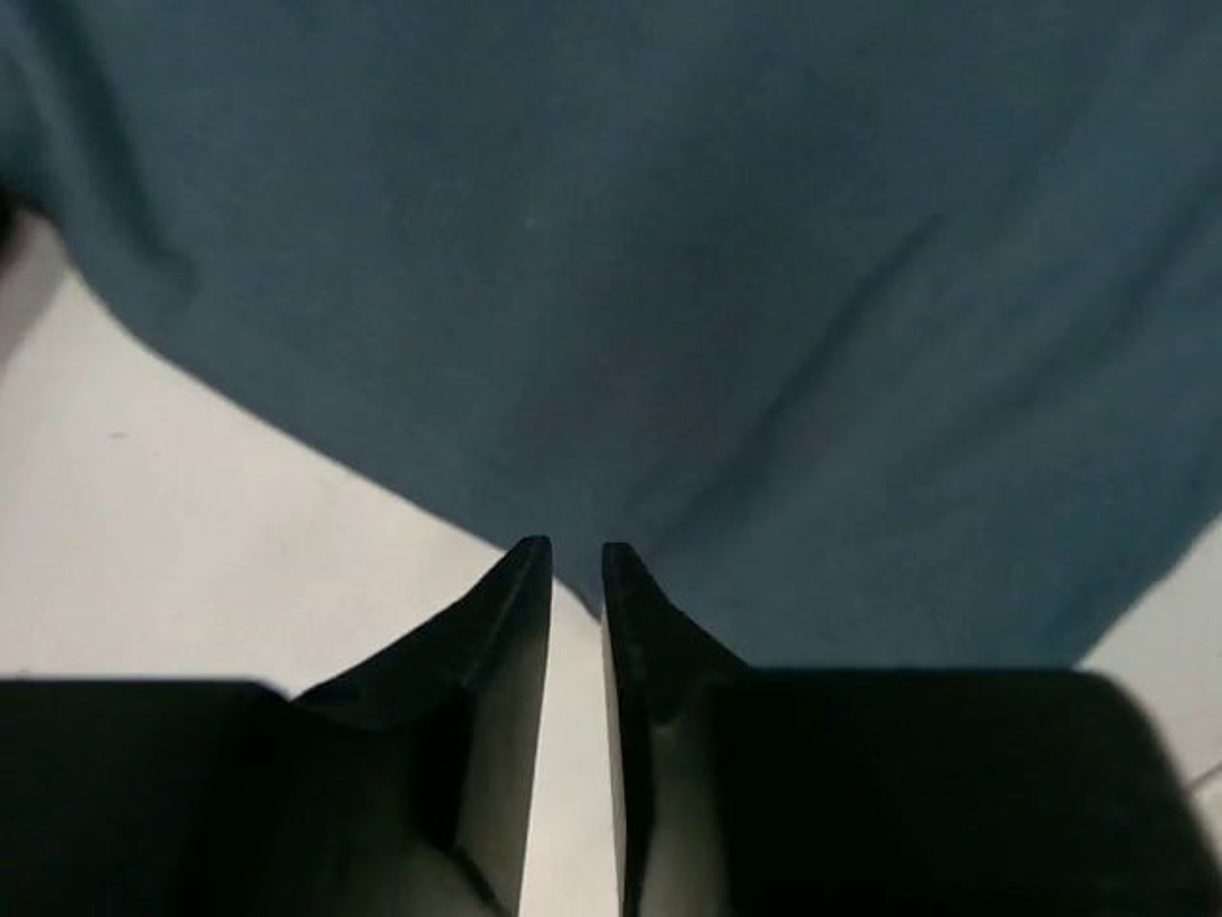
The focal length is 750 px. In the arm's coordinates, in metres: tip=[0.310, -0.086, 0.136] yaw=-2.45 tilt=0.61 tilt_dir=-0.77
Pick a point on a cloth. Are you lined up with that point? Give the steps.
Cloth: at (816, 304)
Spot straight below the gripper: (613, 433)
Gap right in the image ≈ 0.064 m
Gap up in the image ≈ 0.044 m
Image right, in the arm's axes = (cos(yaw), sin(yaw)) = (cos(-2.45), sin(-2.45)) = (-0.770, -0.638)
Image up, in the arm's axes = (-sin(yaw), cos(yaw)) = (0.638, -0.770)
Move = gap right * image right + gap up * image up = 0.064 * (-0.770, -0.638) + 0.044 * (0.638, -0.770) = (-0.021, -0.075) m
Goal = tip + move = (0.310, -0.086) + (-0.021, -0.075) = (0.289, -0.161) m
Length of the move = sqrt((-0.021)^2 + (-0.075)^2) = 0.078 m
Lined up (within 0.02 m)? 0.078 >= 0.02, so no
